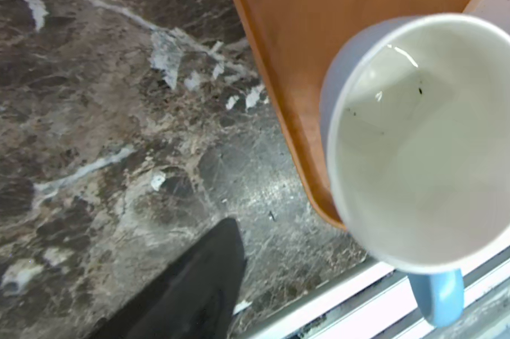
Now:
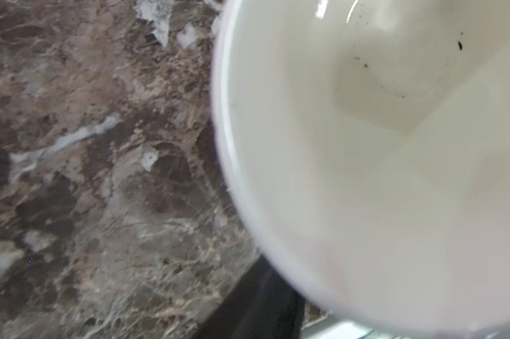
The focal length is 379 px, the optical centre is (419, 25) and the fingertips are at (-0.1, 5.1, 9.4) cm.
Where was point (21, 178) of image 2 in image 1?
[43, 203]
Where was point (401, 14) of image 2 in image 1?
[379, 74]
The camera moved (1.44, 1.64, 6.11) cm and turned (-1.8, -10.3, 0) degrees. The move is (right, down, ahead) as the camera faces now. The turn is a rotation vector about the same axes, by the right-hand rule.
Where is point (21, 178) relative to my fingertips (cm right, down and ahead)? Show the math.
Same point in image 1: (43, 203)
Lens distortion: small
Without the rotation = (43, 203) rotated by (1.8, 10.3, 0) degrees = (162, 165)
Shift in x = 162 - 21 = 141 px
Pixels from centre = 162 - 419 = -257 px
Depth = (focal length * move right - pixels from centre * move ahead) / shift = (379 * 1.44 - (-257) * 6.11) / 141 = (545.76 - (-1570.27)) / 141 = 2116.03 / 141 = 15.0 cm
Right of the camera ~ -15.8 cm
Down from the camera ~ 5.7 cm
From the fingertips = (right, down, depth) - fingertips = (-15.8, 5.7, 15.0) - (-0.1, 5.1, 9.4) = (-15.7, 0.6, 5.6) cm
If I closed now, would that point be between the fingertips? no
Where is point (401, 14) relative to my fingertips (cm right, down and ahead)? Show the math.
Same point in image 1: (379, 74)
Lens distortion: small, but non-square pixels can throw off triangulation
Depth by eye ~ 14.7 cm
Right of the camera = (x - centre x) * depth / focal length = (401 - 419) * 14.7 / 379 = -0.7 cm
Down from the camera = (y - centre y) * depth / focal length = (14 - 25) * 14.7 / 379 = -0.4 cm
From the fingertips = (right, down, depth) - fingertips = (-0.7, -0.4, 14.7) - (-0.1, 5.1, 9.4) = (-0.6, -5.5, 5.3) cm
If I closed now, would that point be between the fingertips? no
